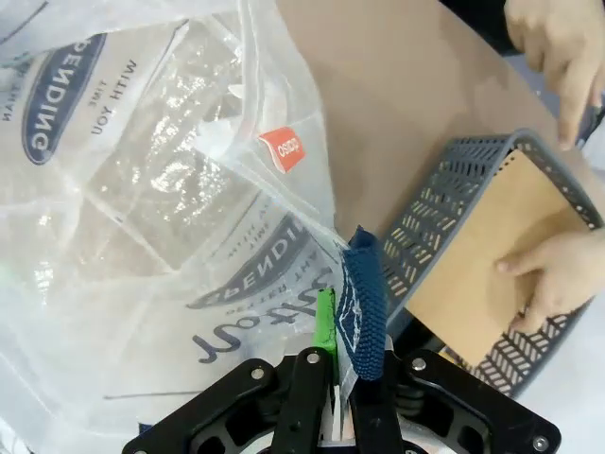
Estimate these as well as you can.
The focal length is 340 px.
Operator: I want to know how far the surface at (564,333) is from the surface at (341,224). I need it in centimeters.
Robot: about 30.1 centimeters
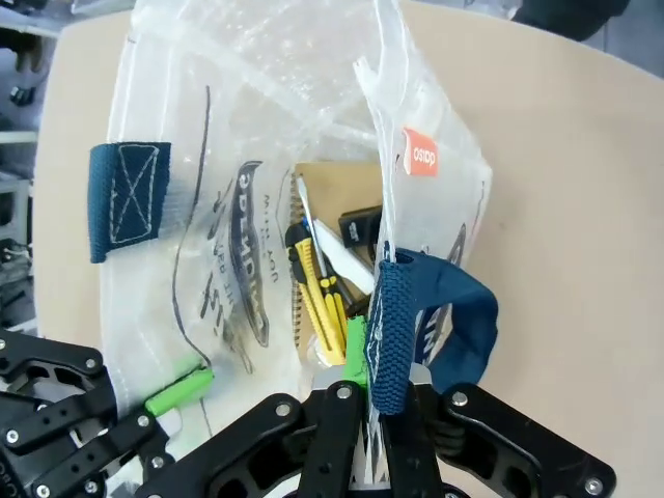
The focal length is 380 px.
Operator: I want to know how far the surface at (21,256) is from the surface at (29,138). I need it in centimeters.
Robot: about 70.0 centimeters
